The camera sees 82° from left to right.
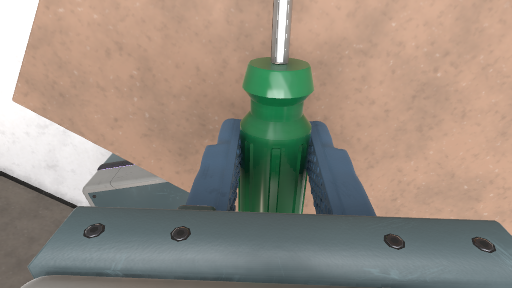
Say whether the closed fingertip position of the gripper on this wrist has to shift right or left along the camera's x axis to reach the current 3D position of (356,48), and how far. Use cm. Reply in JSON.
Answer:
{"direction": "right", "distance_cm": 6.0}

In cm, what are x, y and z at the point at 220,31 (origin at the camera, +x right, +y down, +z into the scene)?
(-2.4, -7.7, 20.3)

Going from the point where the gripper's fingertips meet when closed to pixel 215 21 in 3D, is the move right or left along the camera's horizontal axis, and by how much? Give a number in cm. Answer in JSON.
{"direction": "left", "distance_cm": 3.7}

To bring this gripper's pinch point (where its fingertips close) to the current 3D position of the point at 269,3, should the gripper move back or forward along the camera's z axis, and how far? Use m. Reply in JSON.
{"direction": "forward", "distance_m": 0.030}

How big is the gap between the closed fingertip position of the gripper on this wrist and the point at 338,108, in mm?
87

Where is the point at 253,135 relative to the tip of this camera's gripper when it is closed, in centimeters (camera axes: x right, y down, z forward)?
(-1.1, 0.1, -3.0)

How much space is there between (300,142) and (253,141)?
0.070 ft

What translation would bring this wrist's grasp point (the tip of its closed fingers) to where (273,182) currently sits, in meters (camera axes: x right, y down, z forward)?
(-0.001, 0.023, -0.024)

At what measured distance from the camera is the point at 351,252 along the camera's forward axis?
0.07 metres

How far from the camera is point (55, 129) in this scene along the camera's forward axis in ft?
3.21

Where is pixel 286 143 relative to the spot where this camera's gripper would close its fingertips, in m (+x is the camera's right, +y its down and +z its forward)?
(0.004, 0.004, -0.032)

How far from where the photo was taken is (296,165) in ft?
0.46

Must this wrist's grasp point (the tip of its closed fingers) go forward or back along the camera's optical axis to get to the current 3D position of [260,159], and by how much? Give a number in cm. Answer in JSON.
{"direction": "back", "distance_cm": 2.7}

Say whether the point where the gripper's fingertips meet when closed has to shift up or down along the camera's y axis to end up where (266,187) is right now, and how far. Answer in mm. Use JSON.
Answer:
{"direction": "down", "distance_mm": 25}

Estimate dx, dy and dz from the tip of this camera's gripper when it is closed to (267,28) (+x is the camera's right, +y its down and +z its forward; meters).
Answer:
(-0.002, -0.074, 0.037)

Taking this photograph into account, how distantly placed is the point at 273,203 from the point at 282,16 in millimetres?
85

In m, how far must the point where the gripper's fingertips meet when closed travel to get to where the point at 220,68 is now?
0.08

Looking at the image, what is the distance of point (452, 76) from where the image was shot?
0.21 m

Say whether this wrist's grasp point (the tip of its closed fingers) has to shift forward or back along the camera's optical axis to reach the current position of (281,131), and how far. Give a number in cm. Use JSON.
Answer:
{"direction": "back", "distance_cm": 3.3}
